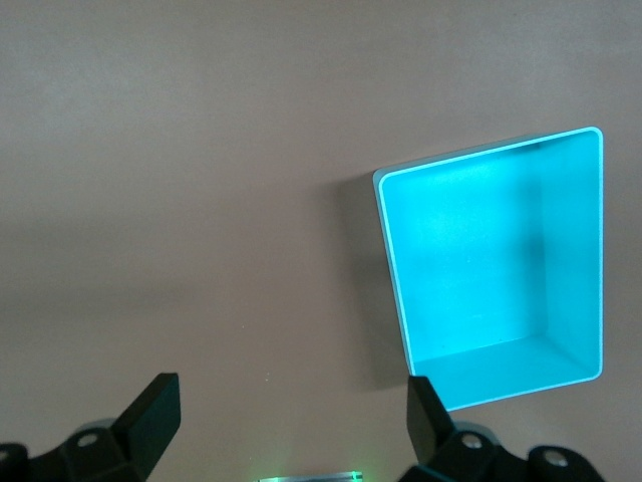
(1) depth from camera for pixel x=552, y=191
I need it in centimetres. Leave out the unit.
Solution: 51.7
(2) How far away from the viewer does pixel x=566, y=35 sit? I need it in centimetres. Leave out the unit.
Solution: 46.9
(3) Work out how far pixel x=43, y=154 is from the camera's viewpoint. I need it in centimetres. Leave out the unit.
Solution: 47.6
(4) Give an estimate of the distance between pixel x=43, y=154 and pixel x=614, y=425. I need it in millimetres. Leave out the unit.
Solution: 955
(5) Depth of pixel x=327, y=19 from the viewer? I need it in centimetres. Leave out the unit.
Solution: 45.0
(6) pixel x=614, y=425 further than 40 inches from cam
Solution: Nope
